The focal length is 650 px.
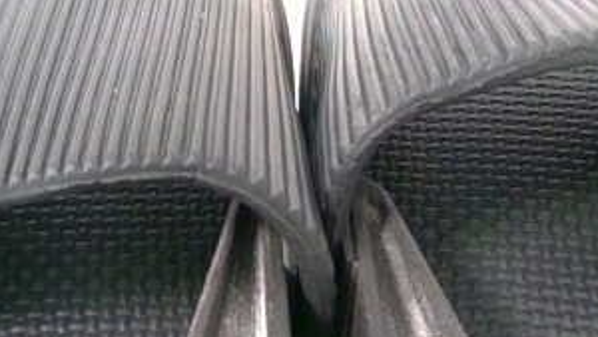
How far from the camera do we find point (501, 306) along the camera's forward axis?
0.347ft

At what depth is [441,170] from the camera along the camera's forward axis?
0.118 m

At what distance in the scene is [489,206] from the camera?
0.116m

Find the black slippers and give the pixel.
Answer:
(70, 88)

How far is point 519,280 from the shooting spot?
0.109m

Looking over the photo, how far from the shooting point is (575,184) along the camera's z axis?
11.9 centimetres

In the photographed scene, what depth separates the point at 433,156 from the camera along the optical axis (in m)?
0.118

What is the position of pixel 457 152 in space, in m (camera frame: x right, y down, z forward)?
(0.028, -0.003, 0.118)

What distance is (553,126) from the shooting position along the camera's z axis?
0.121m

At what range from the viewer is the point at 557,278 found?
0.360 ft
